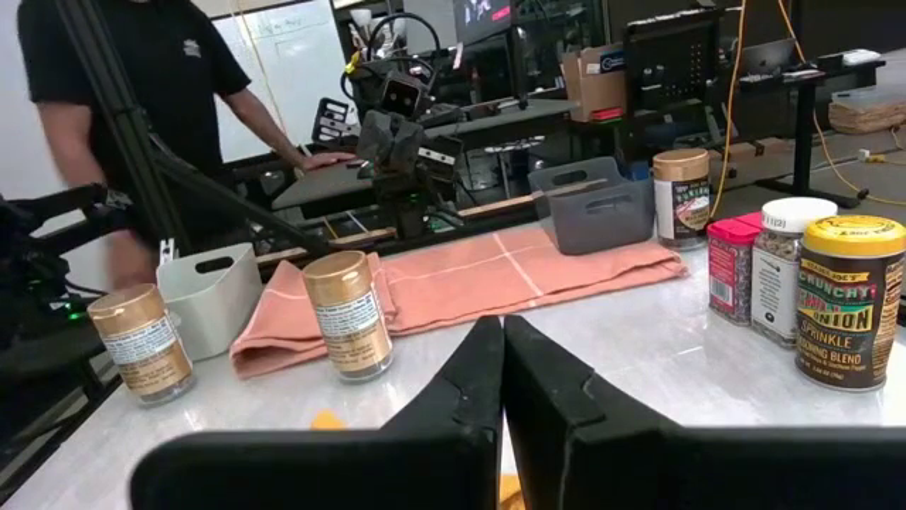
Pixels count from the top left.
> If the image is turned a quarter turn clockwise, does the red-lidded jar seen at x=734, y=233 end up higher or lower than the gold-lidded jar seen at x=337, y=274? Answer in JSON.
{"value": "lower"}
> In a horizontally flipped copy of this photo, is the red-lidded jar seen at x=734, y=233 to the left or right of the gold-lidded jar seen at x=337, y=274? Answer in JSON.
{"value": "left"}
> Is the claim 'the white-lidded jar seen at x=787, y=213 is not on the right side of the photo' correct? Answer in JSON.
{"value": "no"}
